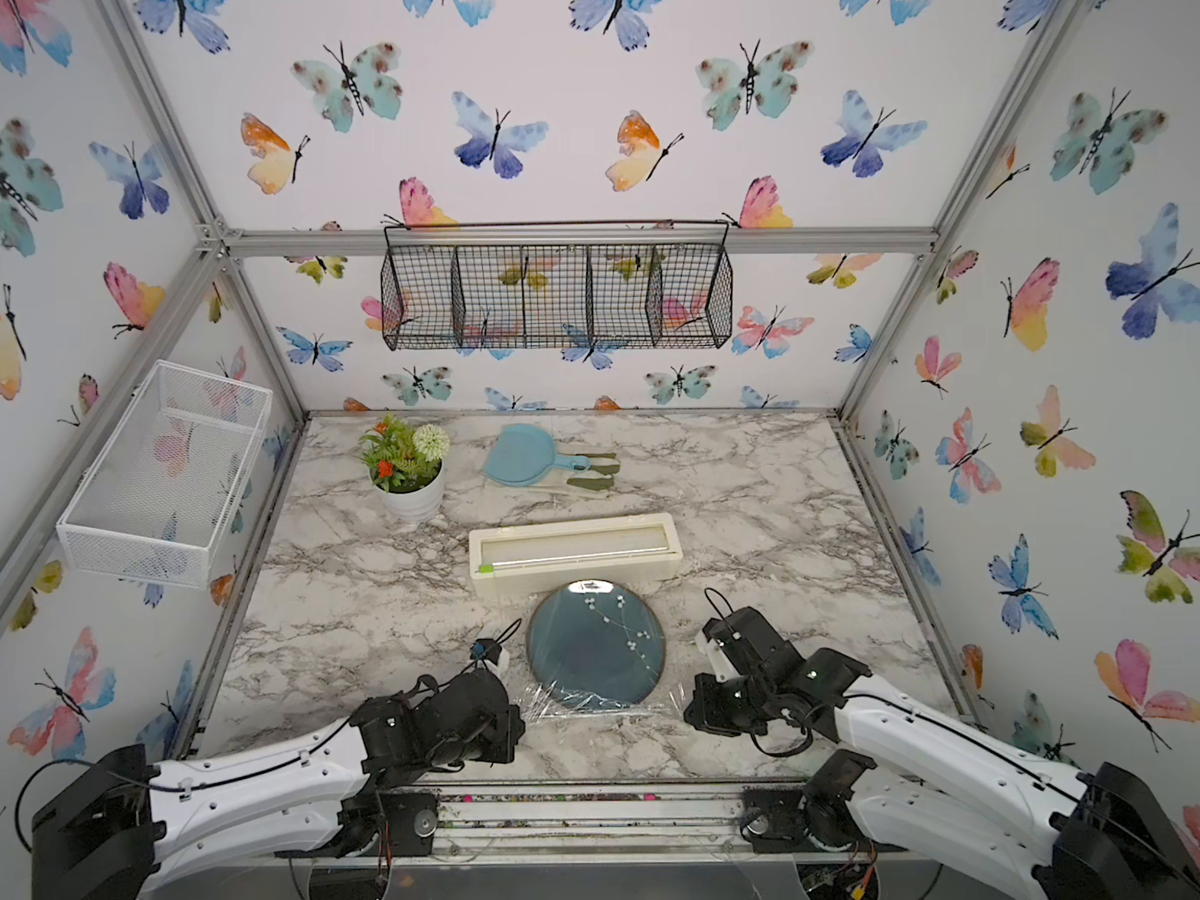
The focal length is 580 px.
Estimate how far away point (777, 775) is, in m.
0.796
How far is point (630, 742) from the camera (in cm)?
82.3
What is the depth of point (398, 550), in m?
1.024
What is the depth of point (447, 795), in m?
0.782
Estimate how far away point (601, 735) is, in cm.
82.6
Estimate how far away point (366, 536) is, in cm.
104.1
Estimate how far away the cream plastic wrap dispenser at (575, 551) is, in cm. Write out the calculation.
Opposite edges: (572, 520), (578, 582)
Actual span: about 10.6 cm
Span in pixels = sqrt((578 - 572)^2 + (582 - 520)^2) = 62 px
Distance from the camera = focal length * actual span / span in pixels = 580 * 10.6 / 62 = 99.2 cm
